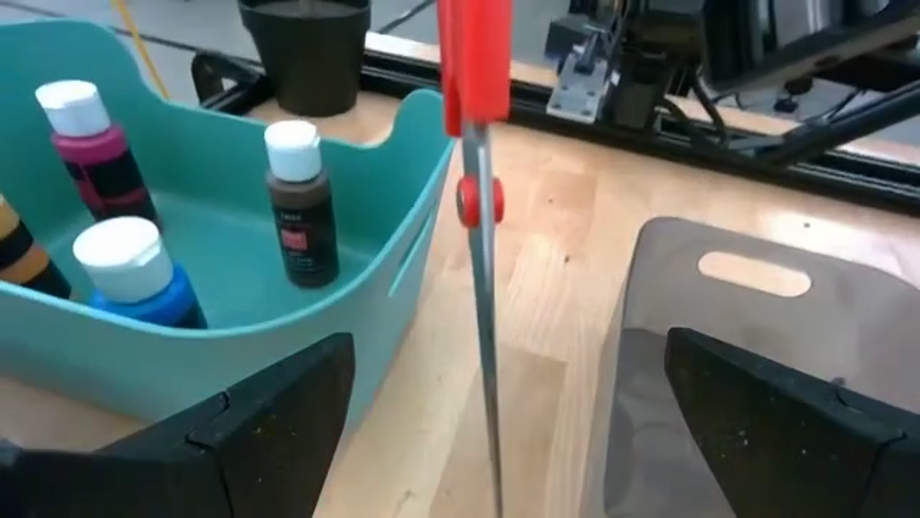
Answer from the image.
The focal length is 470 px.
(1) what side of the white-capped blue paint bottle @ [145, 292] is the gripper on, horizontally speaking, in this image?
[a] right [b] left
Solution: a
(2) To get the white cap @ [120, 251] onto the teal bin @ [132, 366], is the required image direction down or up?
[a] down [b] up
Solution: a
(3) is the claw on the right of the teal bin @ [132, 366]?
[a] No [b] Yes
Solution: b
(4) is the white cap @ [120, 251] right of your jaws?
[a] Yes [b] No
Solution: b
